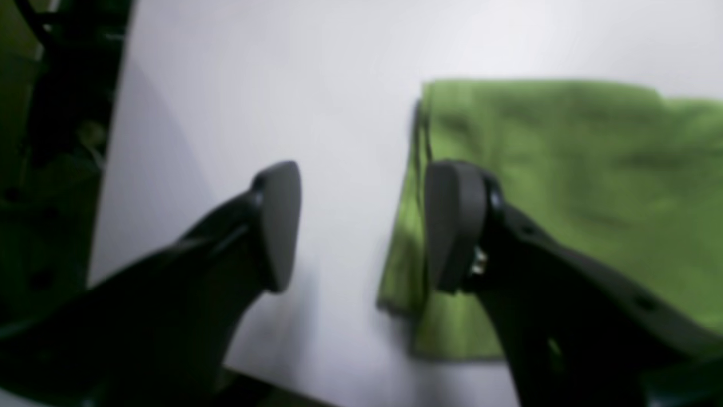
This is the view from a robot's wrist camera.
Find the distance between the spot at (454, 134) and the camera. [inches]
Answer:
6.5 inches
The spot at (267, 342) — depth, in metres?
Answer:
0.197 metres
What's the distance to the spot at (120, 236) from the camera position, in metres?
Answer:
0.231 metres
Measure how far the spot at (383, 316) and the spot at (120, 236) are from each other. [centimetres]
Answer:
20.2 centimetres
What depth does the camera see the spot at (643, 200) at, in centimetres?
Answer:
15.1 centimetres
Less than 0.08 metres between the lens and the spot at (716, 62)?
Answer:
no
